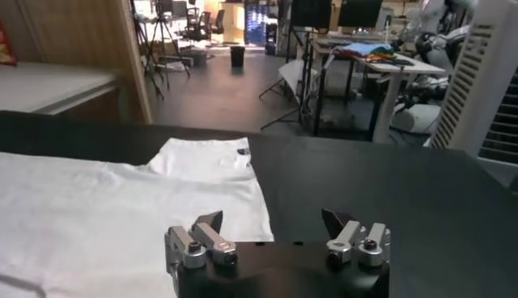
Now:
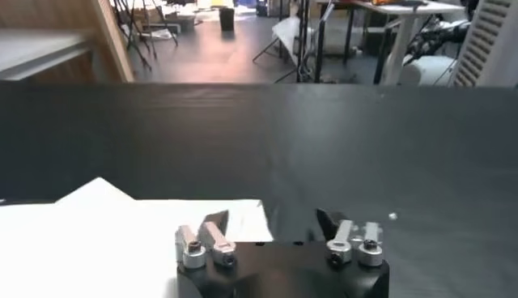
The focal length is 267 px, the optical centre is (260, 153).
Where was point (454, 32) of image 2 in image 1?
[435, 91]
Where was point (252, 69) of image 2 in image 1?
[257, 105]
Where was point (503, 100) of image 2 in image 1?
[449, 161]
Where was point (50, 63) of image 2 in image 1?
[86, 98]
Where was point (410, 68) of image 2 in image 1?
[404, 114]
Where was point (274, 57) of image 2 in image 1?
[279, 95]
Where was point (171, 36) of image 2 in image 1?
[185, 68]
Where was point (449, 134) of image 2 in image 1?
[400, 187]
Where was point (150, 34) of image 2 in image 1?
[165, 65]
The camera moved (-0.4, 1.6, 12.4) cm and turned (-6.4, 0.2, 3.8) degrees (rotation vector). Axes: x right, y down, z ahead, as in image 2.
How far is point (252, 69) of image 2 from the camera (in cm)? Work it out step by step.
Same point in image 1: (257, 105)
Lens distortion: small
Without the rotation = (257, 105) rotated by (6.4, -0.2, -3.8) degrees = (252, 74)
Parallax in y = 74 - 69 = 5 px, too small to triangulate
Depth: about 304.3 cm
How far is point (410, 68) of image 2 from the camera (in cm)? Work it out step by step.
Same point in image 1: (404, 114)
Lens distortion: small
Without the rotation = (404, 114) rotated by (6.4, -0.2, -3.8) degrees = (402, 73)
Parallax in x = 402 - 410 = -8 px, too small to triangulate
Depth: about 232.7 cm
